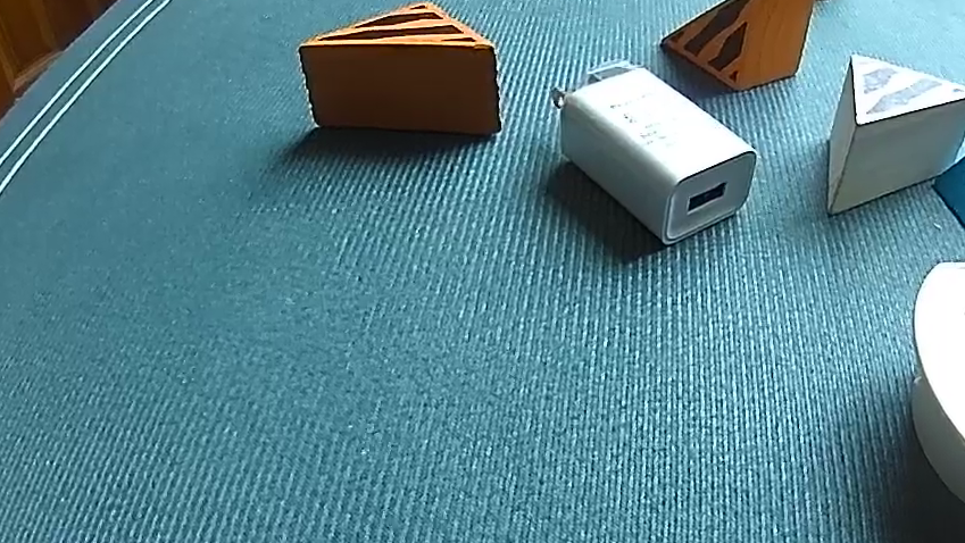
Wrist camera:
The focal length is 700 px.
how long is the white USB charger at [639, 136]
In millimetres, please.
49 millimetres or so.
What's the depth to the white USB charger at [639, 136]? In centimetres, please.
Somewhere near 16 centimetres.
